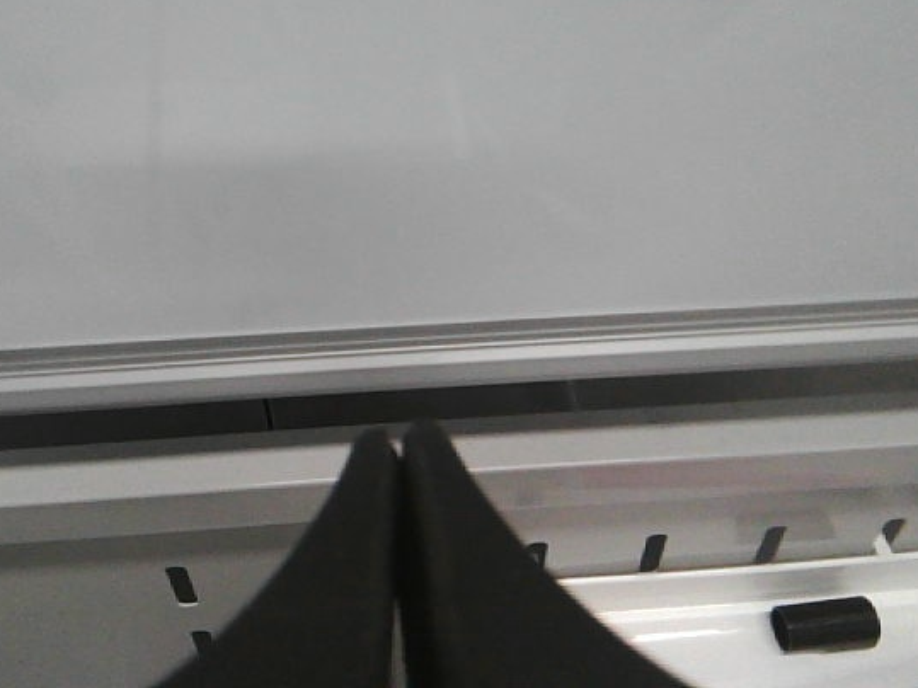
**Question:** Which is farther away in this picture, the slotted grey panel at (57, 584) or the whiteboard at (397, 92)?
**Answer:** It would be the slotted grey panel.

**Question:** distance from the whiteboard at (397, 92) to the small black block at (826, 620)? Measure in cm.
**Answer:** Approximately 21.6 centimeters.

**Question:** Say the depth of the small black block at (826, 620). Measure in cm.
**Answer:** About 27.0 centimeters from the camera.

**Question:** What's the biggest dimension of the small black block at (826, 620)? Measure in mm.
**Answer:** That's around 34 millimeters.

